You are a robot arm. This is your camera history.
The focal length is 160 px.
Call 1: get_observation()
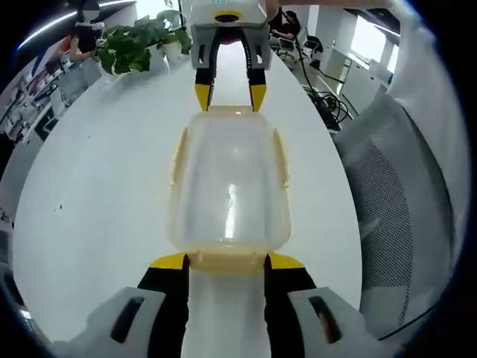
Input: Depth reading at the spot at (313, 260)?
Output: roughly 0.171 meters
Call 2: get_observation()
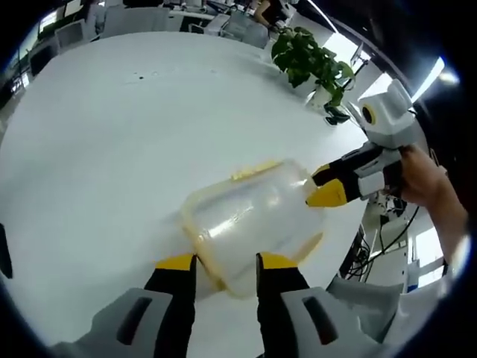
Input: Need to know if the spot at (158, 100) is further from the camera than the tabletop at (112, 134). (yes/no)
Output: yes
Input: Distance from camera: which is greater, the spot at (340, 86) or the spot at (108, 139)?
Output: the spot at (340, 86)
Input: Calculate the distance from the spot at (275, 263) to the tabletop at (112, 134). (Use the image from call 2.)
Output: roughly 0.270 meters
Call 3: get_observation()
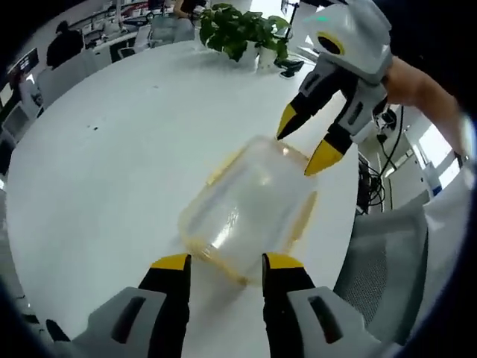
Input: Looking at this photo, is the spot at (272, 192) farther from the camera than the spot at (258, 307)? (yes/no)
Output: yes
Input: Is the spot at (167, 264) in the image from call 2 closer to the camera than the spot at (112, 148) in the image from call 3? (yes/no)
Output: yes
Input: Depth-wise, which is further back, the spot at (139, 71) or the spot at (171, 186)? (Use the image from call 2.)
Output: the spot at (139, 71)
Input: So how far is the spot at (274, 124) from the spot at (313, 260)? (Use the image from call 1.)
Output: roughly 0.251 meters
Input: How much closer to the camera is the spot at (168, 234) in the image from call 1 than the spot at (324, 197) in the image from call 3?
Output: 0.081 meters
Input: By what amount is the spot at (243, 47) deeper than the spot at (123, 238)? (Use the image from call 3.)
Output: roughly 0.252 meters
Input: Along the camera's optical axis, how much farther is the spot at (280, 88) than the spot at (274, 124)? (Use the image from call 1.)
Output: roughly 0.080 meters
